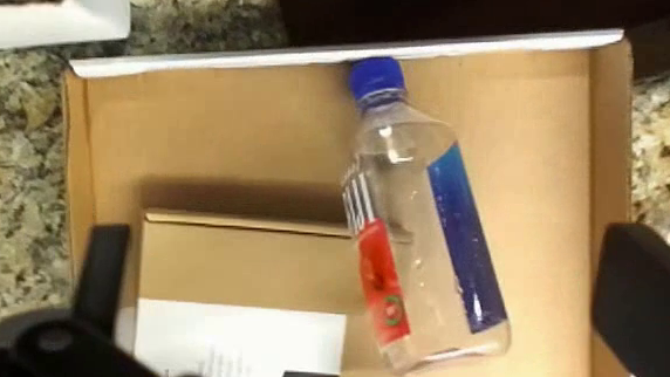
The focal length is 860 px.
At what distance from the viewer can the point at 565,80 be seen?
548 mm

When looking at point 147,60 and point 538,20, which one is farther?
point 538,20

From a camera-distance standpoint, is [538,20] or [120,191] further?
[538,20]

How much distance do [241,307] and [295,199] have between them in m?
0.075

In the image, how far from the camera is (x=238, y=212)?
0.534m

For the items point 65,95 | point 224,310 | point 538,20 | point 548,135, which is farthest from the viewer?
point 538,20

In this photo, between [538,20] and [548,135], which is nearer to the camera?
[548,135]

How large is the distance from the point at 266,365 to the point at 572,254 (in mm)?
204

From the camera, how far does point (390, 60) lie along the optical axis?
19.95 inches

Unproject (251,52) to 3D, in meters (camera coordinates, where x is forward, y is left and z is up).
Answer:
(0.488, 0.048, 0.078)

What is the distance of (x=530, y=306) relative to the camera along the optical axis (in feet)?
1.859

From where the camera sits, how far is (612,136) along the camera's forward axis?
53.6 centimetres

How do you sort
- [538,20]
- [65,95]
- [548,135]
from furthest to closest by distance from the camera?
[538,20] > [548,135] > [65,95]

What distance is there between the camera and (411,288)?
448 millimetres

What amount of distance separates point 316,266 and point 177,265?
8.4cm

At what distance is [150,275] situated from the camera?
507 mm

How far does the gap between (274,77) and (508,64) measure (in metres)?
0.142

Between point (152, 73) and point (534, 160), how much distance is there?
24.1 centimetres

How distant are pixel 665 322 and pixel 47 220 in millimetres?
444

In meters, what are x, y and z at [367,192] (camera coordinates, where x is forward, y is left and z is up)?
(0.469, -0.016, -0.002)

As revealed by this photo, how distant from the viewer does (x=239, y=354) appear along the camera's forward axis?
522mm

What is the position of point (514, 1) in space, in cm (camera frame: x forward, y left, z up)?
(137.0, -27.0, 28.8)

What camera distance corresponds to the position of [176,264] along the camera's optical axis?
50.8cm
